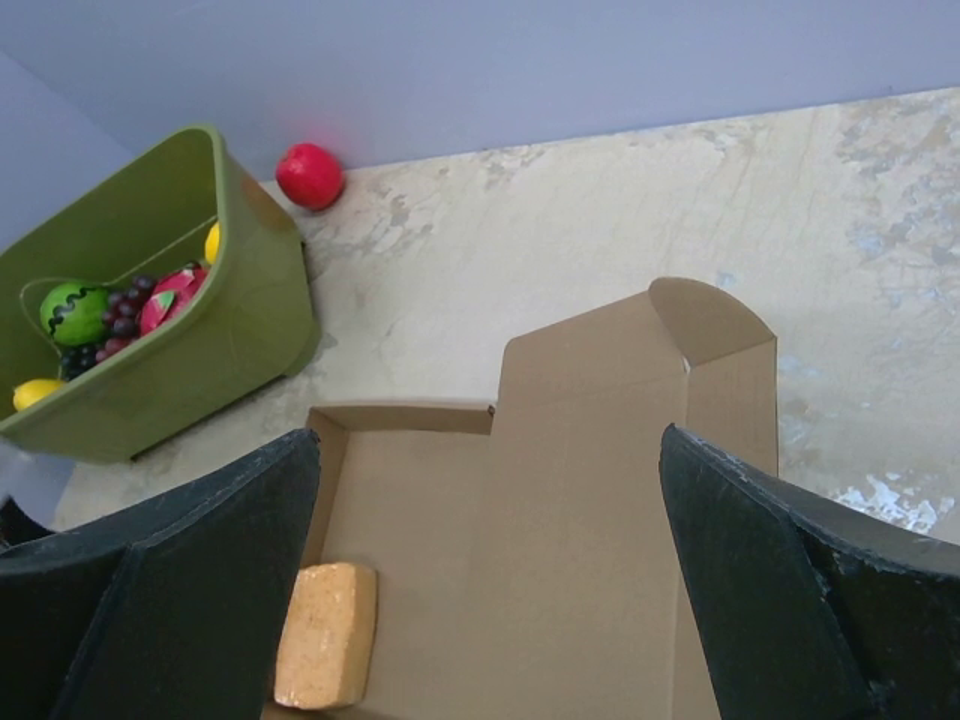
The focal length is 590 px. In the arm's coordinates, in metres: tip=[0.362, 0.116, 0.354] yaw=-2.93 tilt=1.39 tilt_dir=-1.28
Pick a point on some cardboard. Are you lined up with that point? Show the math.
Cardboard: pixel (512, 531)
Spot straight below the gripper: (642, 569)
Gap right in the picture ≈ -0.094 m
Gap up in the picture ≈ 0.039 m
Picture right, in the arm's axes = (cos(yaw), sin(yaw)) = (cos(-2.93), sin(-2.93)) = (-0.978, -0.210)
Picture up, in the arm's axes = (-sin(yaw), cos(yaw)) = (0.210, -0.978)
Move = gap right × picture right + gap up × picture up = -0.094 × (-0.978, -0.210) + 0.039 × (0.210, -0.978) = (0.100, -0.018) m
Goal = tip + move = (0.362, 0.116) + (0.100, -0.018) = (0.462, 0.098) m
Distance to move = √(0.100² + (-0.018)²) = 0.102 m
Lined up (within 0.02 m)? 0.102 ≥ 0.02, so no
